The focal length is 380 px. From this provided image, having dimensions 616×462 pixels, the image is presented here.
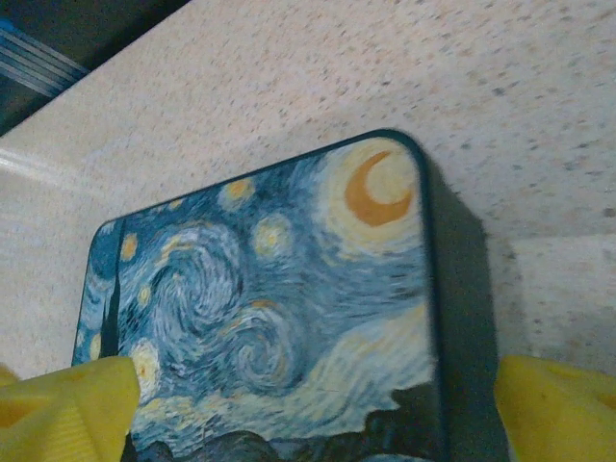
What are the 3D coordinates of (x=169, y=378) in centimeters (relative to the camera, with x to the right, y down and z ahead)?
(-4.9, 5.1, 13.2)

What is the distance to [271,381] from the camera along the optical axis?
0.106 metres

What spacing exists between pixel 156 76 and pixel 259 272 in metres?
0.322

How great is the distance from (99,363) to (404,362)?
6.9 centimetres

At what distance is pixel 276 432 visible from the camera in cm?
10.1

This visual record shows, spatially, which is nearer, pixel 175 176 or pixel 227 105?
pixel 227 105

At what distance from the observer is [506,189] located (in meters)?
0.151

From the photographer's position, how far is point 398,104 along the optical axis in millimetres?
190

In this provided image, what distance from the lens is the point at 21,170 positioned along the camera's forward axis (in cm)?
55.7

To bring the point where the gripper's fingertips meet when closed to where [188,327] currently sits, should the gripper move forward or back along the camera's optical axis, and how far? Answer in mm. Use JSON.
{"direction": "forward", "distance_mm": 39}

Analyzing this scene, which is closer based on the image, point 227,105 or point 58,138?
point 227,105

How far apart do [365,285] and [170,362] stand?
3.20 inches

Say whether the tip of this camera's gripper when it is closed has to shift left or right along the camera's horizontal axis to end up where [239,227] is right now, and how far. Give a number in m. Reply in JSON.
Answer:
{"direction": "left", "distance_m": 0.025}

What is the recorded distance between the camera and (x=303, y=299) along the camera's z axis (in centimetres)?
10.5

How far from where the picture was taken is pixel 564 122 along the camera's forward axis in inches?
5.66

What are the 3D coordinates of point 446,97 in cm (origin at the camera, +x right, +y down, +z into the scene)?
(6.4, -6.4, 17.6)

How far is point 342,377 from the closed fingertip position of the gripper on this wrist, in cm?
0.7

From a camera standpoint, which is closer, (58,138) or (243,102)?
(243,102)

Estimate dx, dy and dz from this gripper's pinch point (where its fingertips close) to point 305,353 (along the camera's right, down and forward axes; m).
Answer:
(-0.002, -0.003, 0.008)

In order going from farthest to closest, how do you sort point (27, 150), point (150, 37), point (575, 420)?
point (27, 150), point (150, 37), point (575, 420)

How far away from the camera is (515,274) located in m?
0.142

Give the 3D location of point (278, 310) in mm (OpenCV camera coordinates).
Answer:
(-9, 22, 110)

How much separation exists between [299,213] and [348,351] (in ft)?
0.139

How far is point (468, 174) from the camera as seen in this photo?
16.2 centimetres

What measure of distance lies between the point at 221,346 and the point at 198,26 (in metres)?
0.316

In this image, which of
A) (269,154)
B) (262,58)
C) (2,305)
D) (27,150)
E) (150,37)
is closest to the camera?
(269,154)

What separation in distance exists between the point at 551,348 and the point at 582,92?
0.318 ft
